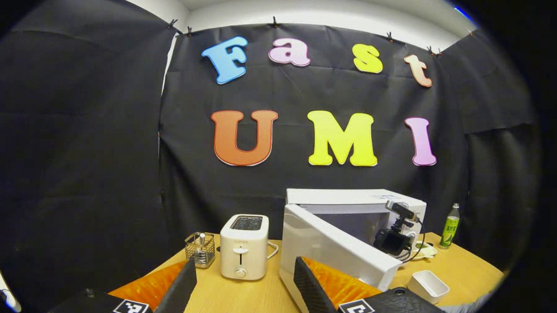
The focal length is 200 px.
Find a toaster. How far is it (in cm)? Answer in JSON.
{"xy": [244, 246], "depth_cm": 44.5}
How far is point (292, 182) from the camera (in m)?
0.88
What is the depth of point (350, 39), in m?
0.80
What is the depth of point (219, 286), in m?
0.42
